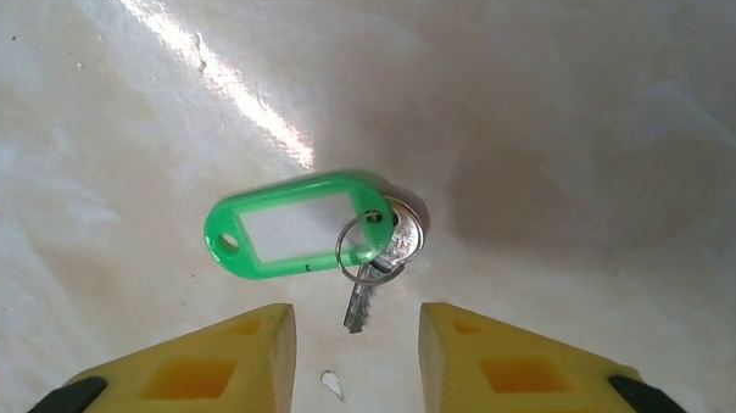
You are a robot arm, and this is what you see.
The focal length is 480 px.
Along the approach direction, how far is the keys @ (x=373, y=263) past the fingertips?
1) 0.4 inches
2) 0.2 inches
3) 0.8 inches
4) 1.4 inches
3
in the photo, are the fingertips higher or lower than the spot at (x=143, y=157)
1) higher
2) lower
2
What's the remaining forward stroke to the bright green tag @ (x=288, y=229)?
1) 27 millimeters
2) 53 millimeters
1
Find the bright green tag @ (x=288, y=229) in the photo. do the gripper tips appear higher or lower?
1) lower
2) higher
1
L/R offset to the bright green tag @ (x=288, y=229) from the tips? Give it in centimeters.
Left: 1.7 centimeters
